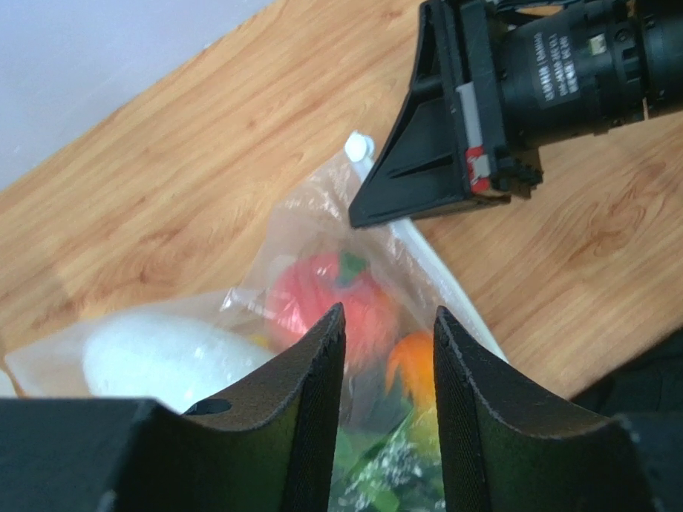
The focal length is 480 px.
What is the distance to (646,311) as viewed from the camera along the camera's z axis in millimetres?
277

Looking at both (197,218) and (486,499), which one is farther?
(197,218)

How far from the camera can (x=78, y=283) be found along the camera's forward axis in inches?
15.06

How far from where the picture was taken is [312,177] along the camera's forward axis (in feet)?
1.187

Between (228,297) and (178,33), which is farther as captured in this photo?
(178,33)

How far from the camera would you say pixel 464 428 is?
0.083 metres

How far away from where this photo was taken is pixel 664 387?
0.248 meters

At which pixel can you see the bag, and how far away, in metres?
(306,229), 0.340 metres

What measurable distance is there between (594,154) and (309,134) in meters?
0.210

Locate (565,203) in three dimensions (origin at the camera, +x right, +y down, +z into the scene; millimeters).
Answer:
(152, -36, 312)

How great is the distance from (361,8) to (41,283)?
33.8 cm

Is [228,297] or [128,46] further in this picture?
[128,46]

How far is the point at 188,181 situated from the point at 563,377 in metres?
0.307

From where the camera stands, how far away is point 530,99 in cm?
20.1

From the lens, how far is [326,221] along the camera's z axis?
335 millimetres

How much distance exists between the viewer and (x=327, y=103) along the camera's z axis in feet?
1.262

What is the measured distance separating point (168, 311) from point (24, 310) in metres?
0.119

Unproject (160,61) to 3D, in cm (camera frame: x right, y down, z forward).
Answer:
(-15.1, -16.4, 42.2)
